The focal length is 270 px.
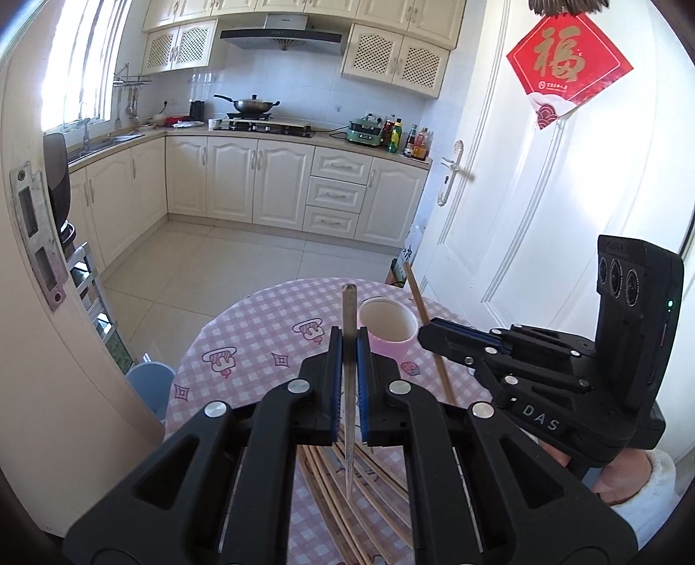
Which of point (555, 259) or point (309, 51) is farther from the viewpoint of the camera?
point (309, 51)

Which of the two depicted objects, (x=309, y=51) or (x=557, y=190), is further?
(x=309, y=51)

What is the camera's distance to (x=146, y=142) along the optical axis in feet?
4.276

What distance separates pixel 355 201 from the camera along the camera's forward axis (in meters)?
1.918

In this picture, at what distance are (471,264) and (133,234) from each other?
6.686 feet

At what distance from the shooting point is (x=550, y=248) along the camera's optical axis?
1.554 ft

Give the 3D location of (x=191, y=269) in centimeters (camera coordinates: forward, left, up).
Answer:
(150.6, 100.9, -0.7)

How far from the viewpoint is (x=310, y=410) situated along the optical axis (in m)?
0.074

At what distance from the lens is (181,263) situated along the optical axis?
1533mm

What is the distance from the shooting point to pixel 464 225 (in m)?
0.801

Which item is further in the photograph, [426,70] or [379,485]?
[426,70]

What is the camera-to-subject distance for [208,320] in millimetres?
1235

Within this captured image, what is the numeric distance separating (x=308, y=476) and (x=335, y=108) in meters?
2.360

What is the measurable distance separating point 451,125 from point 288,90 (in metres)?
1.360

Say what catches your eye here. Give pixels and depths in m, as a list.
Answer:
- counter (261, 348): 0.374 m
- cup (387, 328): 0.363 m

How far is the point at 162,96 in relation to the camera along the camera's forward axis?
172.2 cm

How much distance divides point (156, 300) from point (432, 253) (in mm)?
1448

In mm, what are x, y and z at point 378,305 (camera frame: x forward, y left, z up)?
(356, -39, -50)
